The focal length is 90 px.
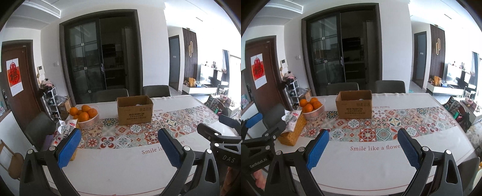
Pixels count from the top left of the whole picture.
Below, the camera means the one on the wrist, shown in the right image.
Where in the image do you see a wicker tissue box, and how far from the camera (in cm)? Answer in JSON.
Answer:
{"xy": [296, 129], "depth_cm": 48.4}

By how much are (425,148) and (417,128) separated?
54.7 centimetres

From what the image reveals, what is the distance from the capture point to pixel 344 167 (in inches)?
13.74

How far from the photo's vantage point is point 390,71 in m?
1.626

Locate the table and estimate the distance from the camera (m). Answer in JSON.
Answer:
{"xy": [376, 166], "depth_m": 0.350}

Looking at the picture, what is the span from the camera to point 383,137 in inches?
19.46

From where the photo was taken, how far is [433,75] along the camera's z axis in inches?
89.15

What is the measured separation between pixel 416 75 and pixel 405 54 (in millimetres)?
2533

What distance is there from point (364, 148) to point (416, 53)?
163.85 inches

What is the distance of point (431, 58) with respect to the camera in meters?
1.993

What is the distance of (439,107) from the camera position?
0.676 m

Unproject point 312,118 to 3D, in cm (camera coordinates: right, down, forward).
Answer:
(-40.1, 11.9, 64.9)

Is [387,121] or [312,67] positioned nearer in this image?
[387,121]

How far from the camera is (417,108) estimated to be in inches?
27.89

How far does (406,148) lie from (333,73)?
1.935 meters

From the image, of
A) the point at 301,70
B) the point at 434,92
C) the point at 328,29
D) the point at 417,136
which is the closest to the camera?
the point at 417,136

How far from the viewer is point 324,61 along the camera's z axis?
163.8cm

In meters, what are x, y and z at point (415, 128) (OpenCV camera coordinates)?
(0.345, 0.161, 0.517)

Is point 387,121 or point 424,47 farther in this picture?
point 424,47
